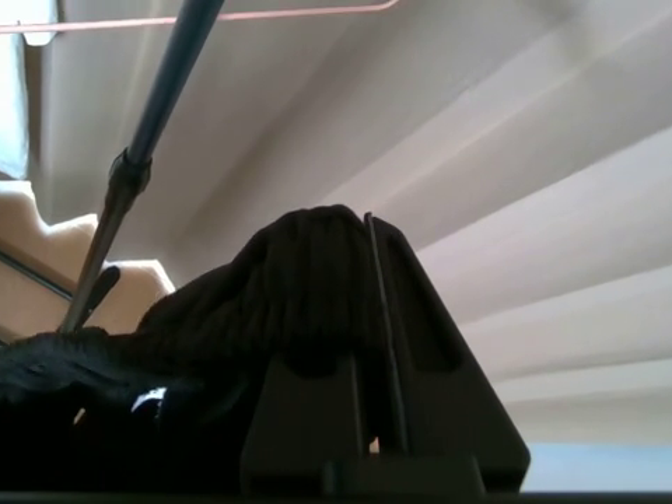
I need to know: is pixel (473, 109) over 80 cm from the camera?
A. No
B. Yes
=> A
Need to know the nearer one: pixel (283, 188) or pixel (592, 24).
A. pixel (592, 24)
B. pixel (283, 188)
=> A
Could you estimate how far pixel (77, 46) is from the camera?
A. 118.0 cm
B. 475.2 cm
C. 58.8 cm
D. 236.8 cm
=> C
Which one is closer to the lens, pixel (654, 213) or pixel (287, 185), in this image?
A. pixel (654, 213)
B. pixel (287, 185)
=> A
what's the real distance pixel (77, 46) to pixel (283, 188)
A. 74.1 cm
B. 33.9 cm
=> B
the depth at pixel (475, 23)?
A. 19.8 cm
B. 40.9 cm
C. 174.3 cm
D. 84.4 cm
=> B
